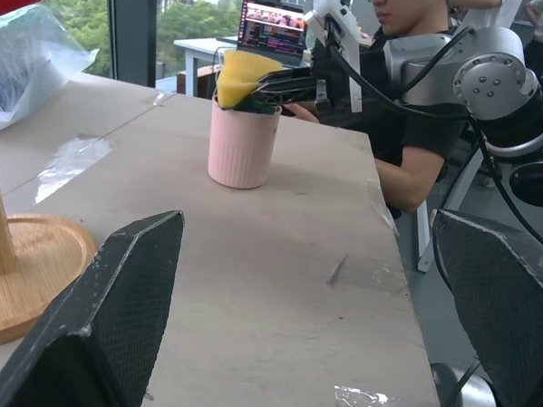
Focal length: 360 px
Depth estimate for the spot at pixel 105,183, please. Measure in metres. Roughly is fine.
0.38 metres
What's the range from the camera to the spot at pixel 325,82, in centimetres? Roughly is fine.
32 centimetres
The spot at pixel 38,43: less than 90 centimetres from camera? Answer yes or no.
yes
